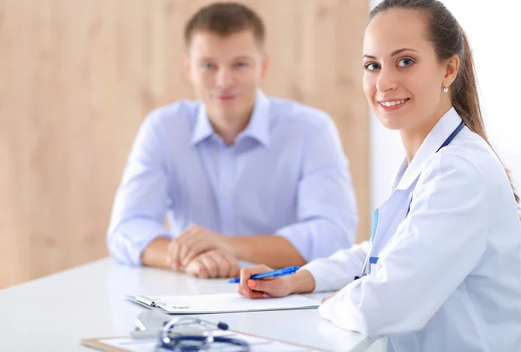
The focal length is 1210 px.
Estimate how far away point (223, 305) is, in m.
1.733
